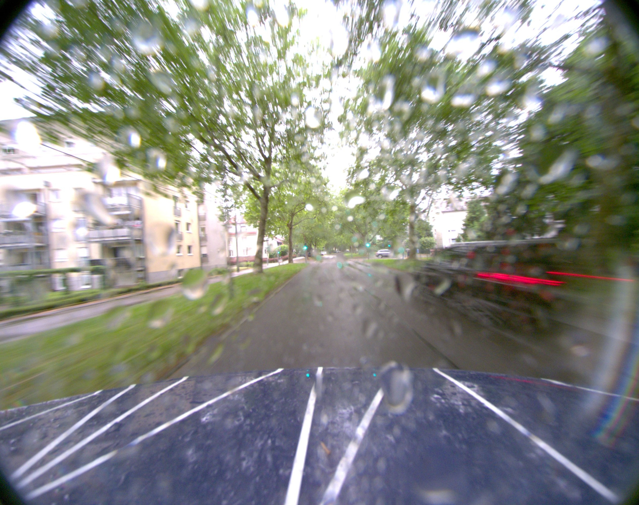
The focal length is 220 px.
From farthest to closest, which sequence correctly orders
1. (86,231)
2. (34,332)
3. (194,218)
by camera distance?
(194,218) → (86,231) → (34,332)

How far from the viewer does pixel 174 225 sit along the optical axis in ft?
79.8

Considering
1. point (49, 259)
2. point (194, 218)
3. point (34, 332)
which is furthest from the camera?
point (194, 218)

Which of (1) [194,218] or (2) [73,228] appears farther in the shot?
(1) [194,218]

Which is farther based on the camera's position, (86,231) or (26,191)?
(26,191)

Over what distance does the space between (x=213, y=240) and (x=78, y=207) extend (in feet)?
40.9

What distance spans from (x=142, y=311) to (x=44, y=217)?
23900 millimetres

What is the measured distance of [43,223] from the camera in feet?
75.5

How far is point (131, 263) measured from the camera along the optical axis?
19.1 meters

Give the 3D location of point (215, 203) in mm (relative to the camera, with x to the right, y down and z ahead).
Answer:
(-14683, -7191, 31202)

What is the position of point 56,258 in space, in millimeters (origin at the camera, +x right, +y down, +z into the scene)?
(-24307, 282, 20618)

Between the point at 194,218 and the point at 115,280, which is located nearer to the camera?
the point at 115,280

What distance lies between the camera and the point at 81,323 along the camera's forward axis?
20.6 feet

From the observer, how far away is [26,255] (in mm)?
21553

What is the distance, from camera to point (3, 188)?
67.6 ft

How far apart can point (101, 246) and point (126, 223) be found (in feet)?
9.04

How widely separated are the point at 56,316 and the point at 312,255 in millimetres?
58175

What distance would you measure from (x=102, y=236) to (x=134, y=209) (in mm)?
3281

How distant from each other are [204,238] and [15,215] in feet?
49.0

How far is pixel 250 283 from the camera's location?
41.1 feet

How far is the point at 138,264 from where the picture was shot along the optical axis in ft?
64.6

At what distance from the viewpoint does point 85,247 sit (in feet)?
67.5

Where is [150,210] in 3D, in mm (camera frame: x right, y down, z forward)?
(-15945, -4140, 21006)
